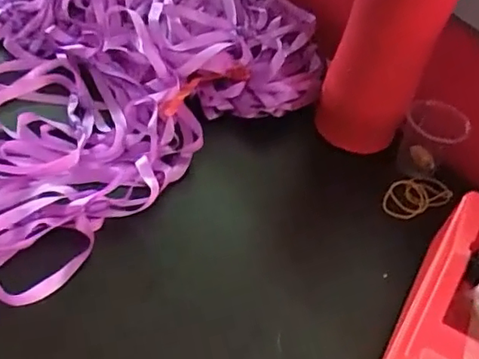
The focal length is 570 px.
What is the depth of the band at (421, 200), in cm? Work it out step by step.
Endpoints: (382, 211), (446, 185)
Real size: about 5.6 cm
Size in the image = sqrt((446 - 382)^2 + (211 - 185)^2) = 69 px
Distance from the camera = focal length * real size / size in the image = 570 * 5.6 / 69 = 46.3 cm
